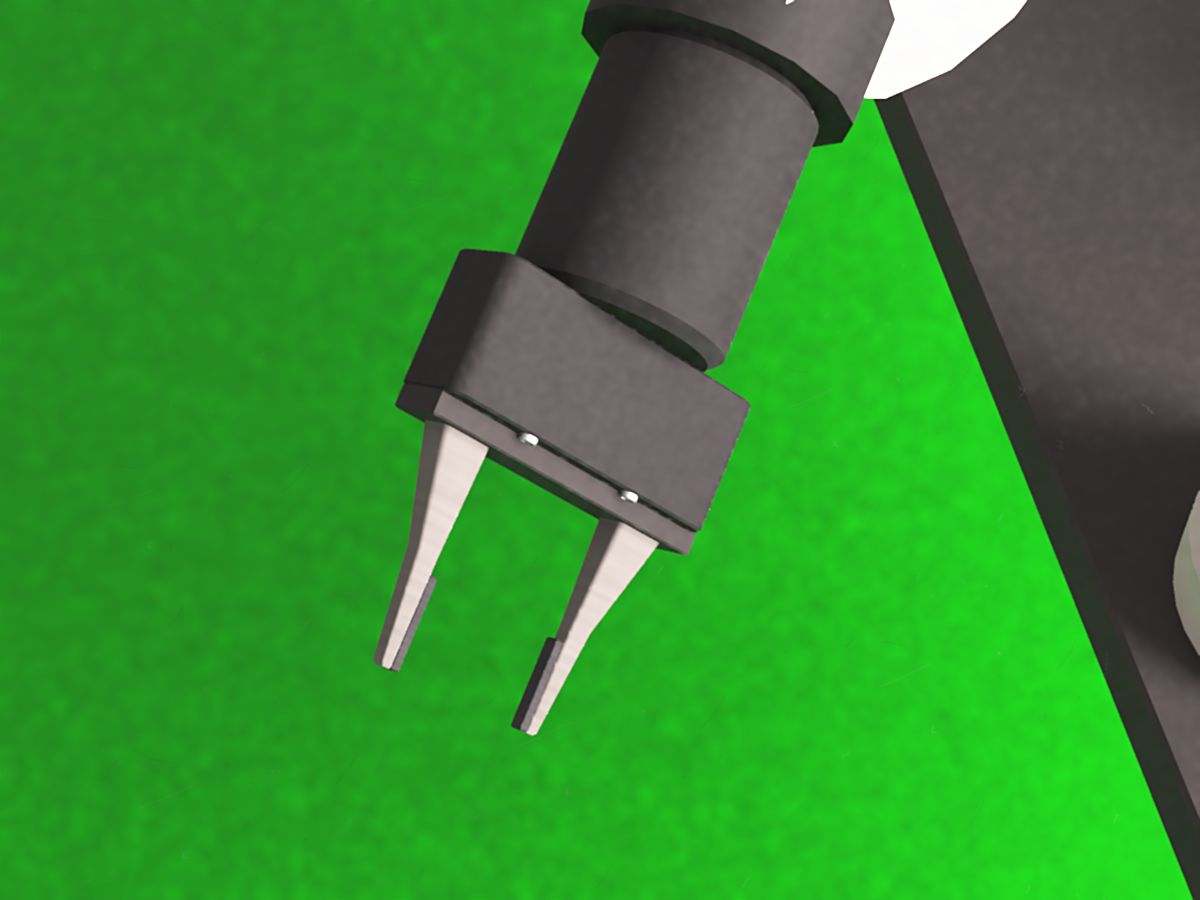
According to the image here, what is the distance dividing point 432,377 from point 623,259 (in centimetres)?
5.1

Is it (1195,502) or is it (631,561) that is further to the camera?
(1195,502)

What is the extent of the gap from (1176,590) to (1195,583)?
0.023 meters

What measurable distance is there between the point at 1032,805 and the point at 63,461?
34.34 inches

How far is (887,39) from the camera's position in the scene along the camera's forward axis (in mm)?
581

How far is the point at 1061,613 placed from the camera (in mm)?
2017

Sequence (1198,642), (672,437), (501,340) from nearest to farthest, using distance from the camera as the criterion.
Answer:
(501,340), (672,437), (1198,642)

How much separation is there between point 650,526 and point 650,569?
57.44 inches

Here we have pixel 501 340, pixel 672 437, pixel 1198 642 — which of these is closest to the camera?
pixel 501 340

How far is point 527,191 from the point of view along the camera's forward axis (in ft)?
7.577

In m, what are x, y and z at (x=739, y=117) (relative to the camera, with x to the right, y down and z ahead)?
(0.032, -0.077, 0.556)

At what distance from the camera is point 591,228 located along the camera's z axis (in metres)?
0.551

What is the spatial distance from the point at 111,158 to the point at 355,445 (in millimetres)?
434

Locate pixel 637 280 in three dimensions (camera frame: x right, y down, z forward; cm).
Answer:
(0.9, -3.9, 54.7)

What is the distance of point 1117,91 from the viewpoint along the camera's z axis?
1.044 metres

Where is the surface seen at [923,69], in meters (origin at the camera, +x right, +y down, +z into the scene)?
(0.081, -0.095, 0.603)

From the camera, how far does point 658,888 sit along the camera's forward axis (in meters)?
1.847

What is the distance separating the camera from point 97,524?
205.0 centimetres

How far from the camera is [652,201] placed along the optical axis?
550 mm

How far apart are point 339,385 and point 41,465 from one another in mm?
269

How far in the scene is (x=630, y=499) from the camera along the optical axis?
0.569 m

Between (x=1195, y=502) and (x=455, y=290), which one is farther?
(x=1195, y=502)
